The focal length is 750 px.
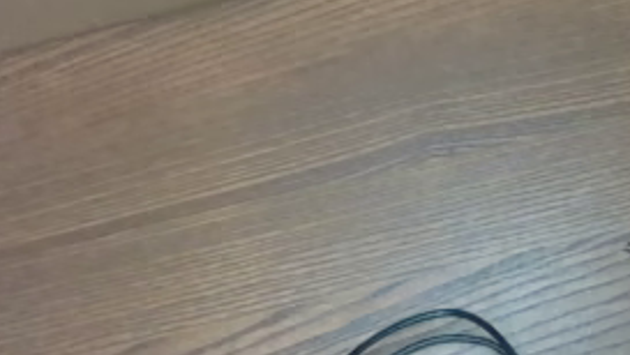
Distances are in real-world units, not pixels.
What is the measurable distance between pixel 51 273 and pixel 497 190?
320 mm

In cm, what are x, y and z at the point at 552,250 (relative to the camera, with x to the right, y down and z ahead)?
(16.0, 4.9, 48.4)

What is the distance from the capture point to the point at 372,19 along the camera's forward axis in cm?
58.0

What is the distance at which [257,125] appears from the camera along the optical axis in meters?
0.569

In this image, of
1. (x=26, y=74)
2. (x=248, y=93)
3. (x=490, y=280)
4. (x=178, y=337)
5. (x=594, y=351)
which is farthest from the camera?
(x=26, y=74)

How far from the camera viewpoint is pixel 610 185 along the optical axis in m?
0.491

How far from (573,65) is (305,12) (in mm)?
210

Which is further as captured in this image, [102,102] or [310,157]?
[102,102]

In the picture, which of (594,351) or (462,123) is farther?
(462,123)

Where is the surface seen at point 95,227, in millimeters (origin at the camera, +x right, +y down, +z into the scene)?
(-154, 37, 569)

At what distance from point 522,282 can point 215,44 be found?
0.298 meters

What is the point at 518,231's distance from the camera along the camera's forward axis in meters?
0.495

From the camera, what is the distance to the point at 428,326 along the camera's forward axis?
19.15 inches

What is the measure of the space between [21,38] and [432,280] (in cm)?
37.6

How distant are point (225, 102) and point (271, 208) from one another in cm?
9.4

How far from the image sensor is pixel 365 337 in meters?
0.494

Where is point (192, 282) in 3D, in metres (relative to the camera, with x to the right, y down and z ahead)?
(-0.082, 0.073, 0.536)

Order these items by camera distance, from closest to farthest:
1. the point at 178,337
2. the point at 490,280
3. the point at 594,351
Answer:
1. the point at 594,351
2. the point at 490,280
3. the point at 178,337

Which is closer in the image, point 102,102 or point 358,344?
point 358,344

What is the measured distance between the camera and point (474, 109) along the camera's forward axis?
53.4 centimetres

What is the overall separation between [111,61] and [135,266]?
0.170m

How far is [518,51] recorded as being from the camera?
0.543m

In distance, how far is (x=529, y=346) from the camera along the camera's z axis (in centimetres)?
46.6
